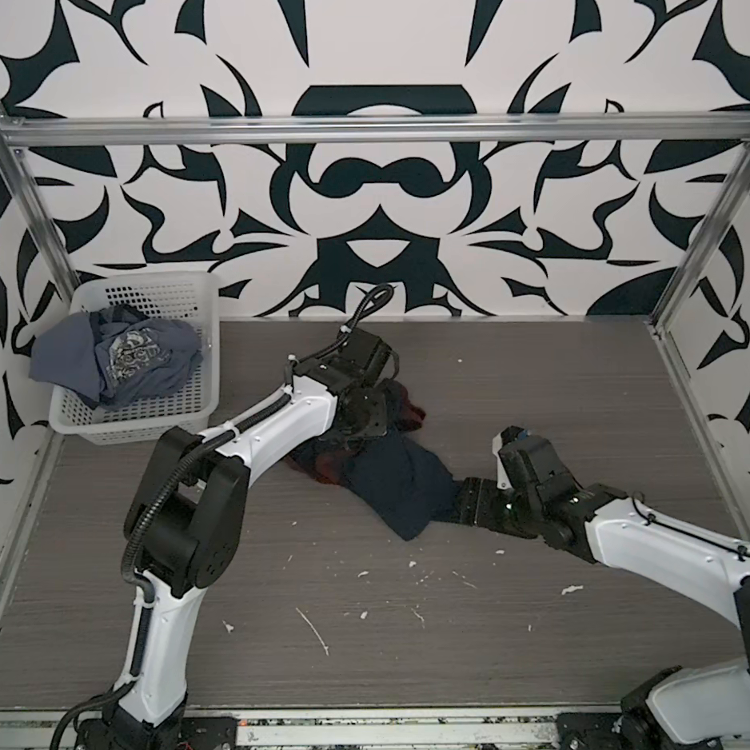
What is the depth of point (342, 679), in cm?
80.7
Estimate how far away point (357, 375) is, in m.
0.779
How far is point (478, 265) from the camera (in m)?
1.181
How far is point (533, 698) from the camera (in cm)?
79.5
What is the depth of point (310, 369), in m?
0.724
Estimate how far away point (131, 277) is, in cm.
119.0
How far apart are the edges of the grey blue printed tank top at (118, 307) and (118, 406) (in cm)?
23.0
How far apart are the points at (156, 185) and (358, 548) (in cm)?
69.8
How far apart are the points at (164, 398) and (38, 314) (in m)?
0.280
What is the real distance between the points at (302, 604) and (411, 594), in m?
0.160
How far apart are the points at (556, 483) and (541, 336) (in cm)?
61.0
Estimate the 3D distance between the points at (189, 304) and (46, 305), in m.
0.260
